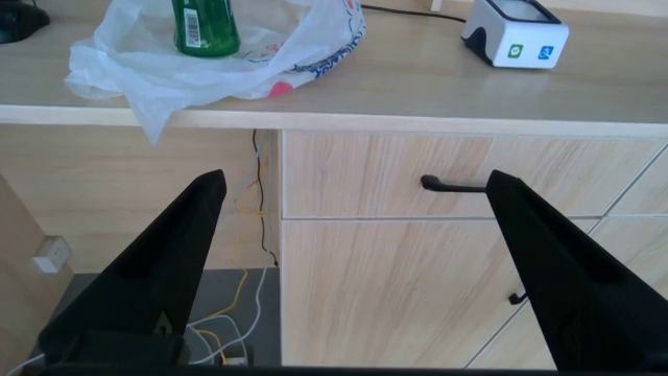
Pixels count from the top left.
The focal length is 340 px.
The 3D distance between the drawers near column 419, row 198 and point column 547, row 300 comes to 0.323 m.
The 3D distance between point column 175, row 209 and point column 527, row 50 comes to 0.487 m.
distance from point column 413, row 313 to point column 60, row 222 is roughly 1.022 m
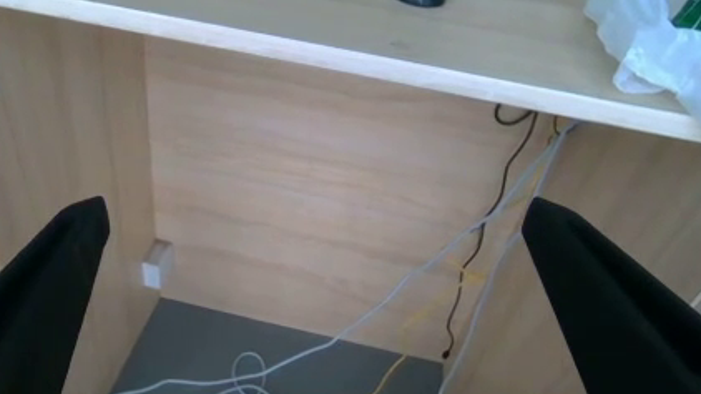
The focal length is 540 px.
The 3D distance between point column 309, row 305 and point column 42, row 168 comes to 0.701 m.
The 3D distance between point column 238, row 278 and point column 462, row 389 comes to 0.526 m.
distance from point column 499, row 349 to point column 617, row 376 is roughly 0.906 m
